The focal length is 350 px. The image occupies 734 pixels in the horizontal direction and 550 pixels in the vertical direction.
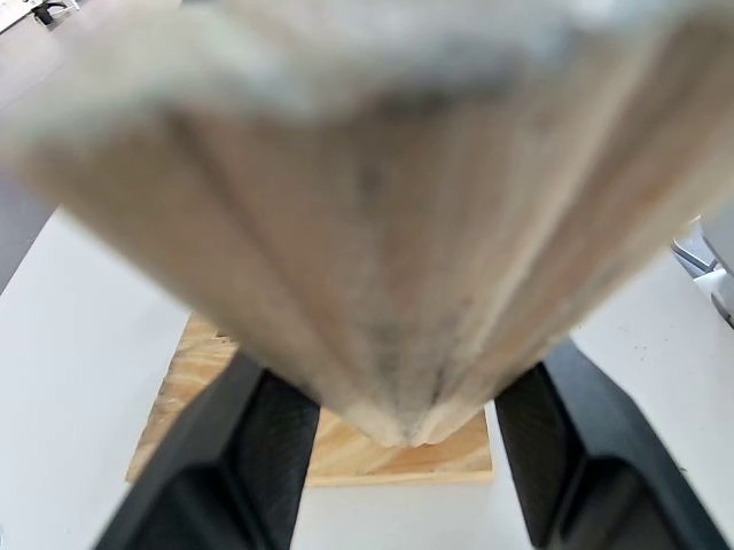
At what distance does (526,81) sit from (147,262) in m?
0.064

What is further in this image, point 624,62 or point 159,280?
point 159,280

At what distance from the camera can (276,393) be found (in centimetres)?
6.5

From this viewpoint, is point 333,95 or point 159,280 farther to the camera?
point 159,280

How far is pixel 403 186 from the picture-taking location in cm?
4.4

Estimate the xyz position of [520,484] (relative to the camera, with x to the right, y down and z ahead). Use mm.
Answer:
(28, 39, 71)

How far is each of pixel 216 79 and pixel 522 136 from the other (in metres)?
0.038

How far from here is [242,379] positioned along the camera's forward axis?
0.063m

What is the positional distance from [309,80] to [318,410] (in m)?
0.069

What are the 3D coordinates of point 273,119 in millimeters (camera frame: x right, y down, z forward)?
(-13, -20, 41)

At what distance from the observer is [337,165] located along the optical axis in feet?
0.141

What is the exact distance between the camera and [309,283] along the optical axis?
0.055 metres

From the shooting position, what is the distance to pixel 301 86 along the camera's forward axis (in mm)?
41

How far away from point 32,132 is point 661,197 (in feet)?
0.351

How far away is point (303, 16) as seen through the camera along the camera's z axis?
0.153 ft

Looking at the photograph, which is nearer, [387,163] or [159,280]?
[387,163]

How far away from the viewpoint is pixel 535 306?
59 mm

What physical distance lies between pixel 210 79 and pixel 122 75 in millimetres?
15

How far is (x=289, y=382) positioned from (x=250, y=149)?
0.149ft

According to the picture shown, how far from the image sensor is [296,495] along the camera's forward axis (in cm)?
7.3

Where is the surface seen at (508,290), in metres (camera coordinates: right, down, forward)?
(0.020, 0.000, 0.056)
